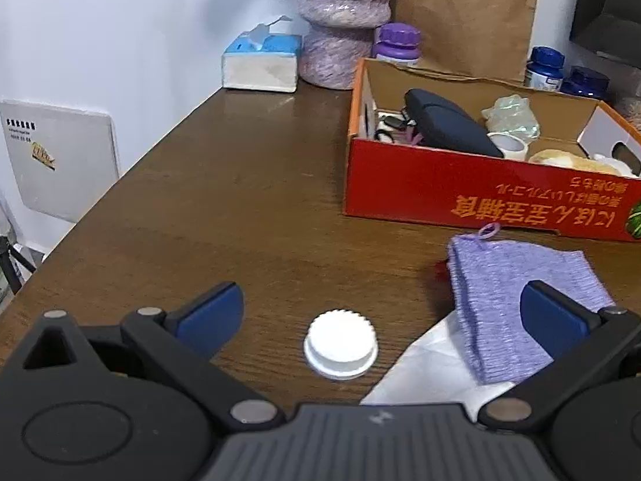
The small white cup has a depth from the camera of 22.3 centimetres.
The white sheet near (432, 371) has a depth from the camera of 21.6 centimetres.
The brown tabletop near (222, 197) has a depth from the camera of 34.9 centimetres.
The true width of the small white cup is 4.1 centimetres.
